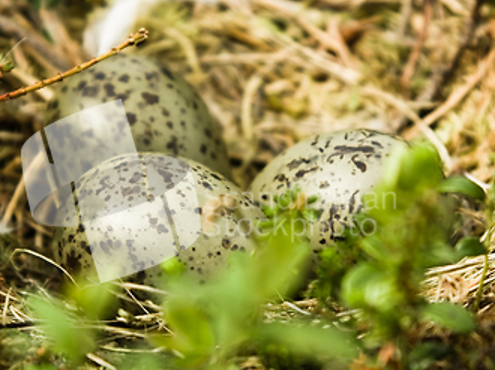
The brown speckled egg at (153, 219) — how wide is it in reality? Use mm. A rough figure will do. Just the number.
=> 35
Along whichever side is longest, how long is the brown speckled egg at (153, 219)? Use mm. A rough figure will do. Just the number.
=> 54
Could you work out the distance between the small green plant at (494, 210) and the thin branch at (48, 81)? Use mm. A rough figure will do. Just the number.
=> 108
